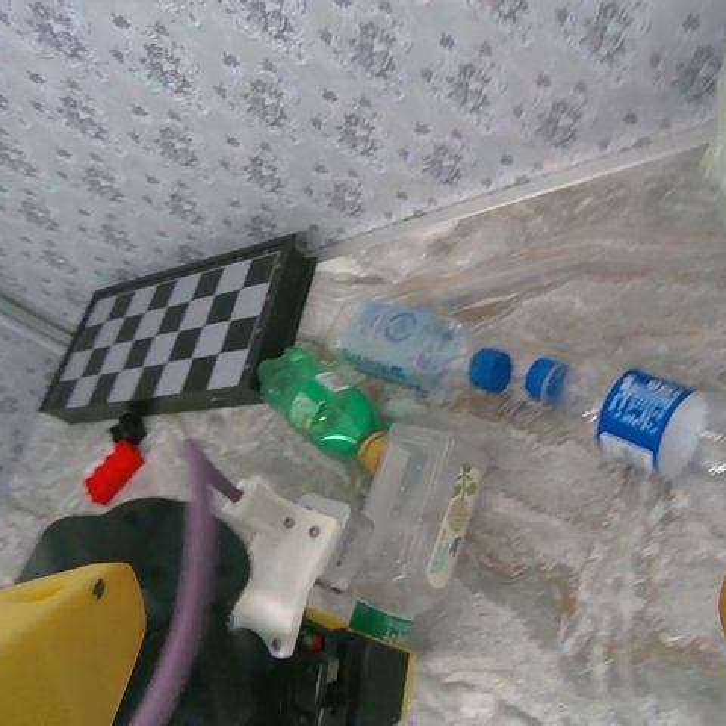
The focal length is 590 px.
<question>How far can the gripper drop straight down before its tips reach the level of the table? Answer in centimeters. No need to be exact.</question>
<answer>30</answer>
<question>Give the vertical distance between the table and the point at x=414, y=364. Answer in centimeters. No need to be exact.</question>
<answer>5</answer>
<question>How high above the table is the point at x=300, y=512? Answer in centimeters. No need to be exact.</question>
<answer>15</answer>
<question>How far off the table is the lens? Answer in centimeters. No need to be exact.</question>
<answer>38</answer>
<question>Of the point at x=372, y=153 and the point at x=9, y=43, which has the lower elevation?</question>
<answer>point at x=372, y=153</answer>
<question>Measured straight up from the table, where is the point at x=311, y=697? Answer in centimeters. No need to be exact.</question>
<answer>13</answer>
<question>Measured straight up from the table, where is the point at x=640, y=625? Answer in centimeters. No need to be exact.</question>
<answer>0</answer>
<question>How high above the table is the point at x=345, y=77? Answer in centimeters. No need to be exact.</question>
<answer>15</answer>
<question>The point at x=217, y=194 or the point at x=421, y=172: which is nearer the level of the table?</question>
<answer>point at x=421, y=172</answer>
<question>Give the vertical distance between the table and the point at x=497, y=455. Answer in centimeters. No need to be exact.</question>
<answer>0</answer>
